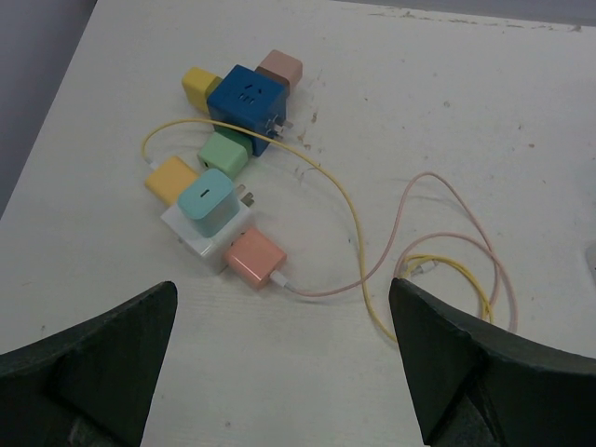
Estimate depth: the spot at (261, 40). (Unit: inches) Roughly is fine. 18 in
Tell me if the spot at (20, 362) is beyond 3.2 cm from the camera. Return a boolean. True
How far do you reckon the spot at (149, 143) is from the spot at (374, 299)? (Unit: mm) 296 mm
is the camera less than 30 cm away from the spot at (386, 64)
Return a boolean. False
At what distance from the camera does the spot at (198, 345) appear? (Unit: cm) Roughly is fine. 33 cm
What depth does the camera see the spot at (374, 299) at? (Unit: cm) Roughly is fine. 35 cm
